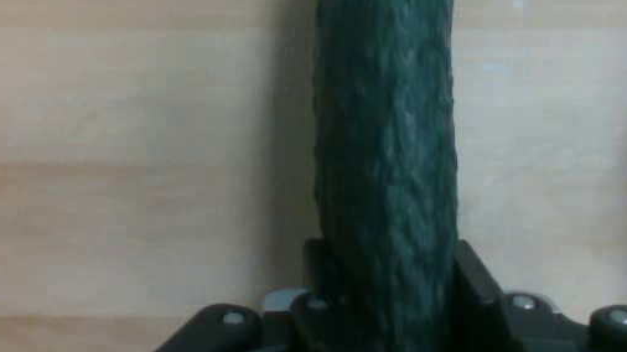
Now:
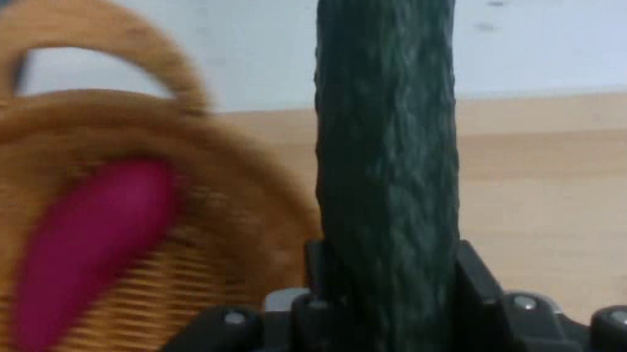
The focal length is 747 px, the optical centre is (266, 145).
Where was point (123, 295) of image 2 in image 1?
out of view
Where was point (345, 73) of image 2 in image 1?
moved
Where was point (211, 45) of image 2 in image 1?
out of view
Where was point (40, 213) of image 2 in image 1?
out of view
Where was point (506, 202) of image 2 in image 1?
[214, 71]
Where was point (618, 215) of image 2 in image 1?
hidden
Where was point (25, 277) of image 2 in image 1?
out of view
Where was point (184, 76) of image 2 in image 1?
out of view
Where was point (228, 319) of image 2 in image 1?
on the gripper
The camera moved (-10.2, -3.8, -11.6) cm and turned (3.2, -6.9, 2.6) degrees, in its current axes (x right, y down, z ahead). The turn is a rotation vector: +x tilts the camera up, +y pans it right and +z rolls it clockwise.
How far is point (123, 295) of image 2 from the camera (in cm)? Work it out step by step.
Match in image 1: out of view, so can't triangulate
Estimated depth ≈ 36.7 cm
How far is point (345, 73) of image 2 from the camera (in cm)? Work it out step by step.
Match in image 1: it moved, so can't triangulate
Estimated depth ≈ 15.2 cm
